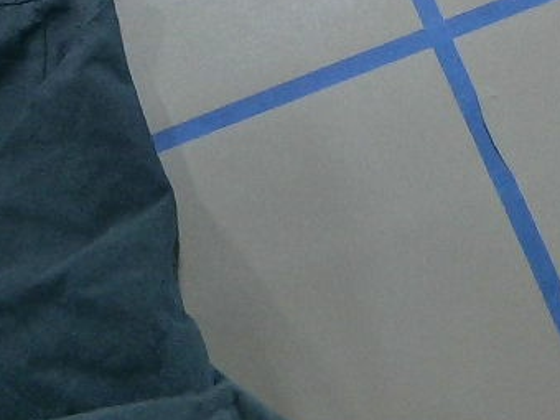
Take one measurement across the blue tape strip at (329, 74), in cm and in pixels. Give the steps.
Physical span ~ 13.5 cm
Edges: (155, 143), (427, 37)
Apparent span = sqrt((427 - 155)**2 + (143 - 37)**2) = 292 px
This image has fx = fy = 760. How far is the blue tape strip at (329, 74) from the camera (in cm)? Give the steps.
Depth = focal length * physical span / apparent span = 760 * 13.5 / 292 = 35.1 cm
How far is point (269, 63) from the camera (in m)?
0.358
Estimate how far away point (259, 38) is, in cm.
36.1
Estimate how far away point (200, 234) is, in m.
0.347
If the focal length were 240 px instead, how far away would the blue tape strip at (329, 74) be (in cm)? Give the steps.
Depth = focal length * physical span / apparent span = 240 * 13.5 / 292 = 11.1 cm
